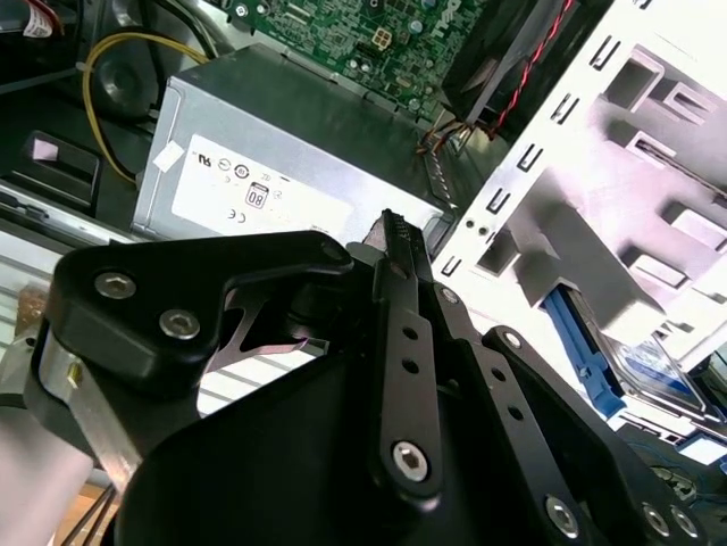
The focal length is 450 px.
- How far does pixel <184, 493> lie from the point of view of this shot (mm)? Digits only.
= 54
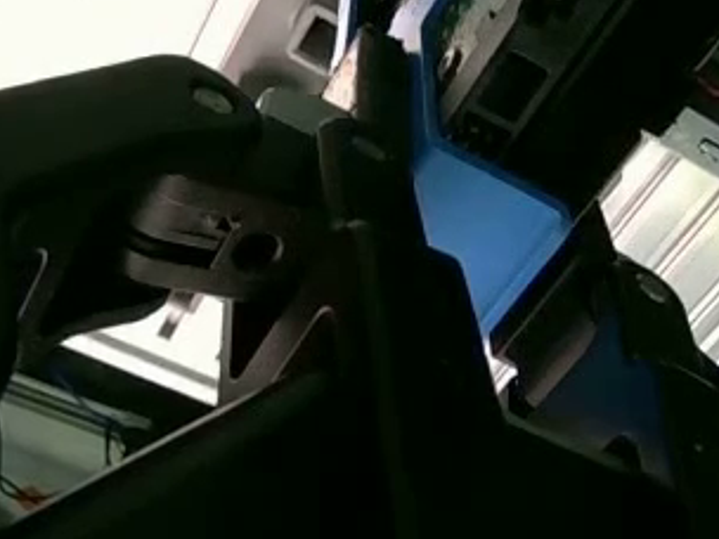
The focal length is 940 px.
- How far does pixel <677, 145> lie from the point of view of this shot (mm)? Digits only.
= 315
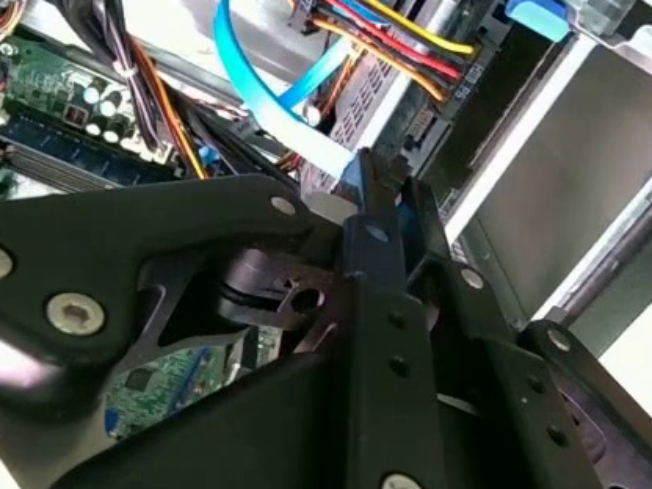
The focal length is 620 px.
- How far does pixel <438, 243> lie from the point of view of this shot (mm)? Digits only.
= 133
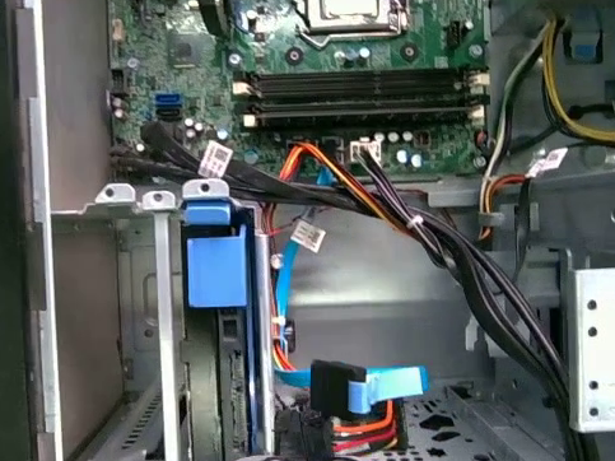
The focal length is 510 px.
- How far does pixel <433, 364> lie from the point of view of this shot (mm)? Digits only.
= 355
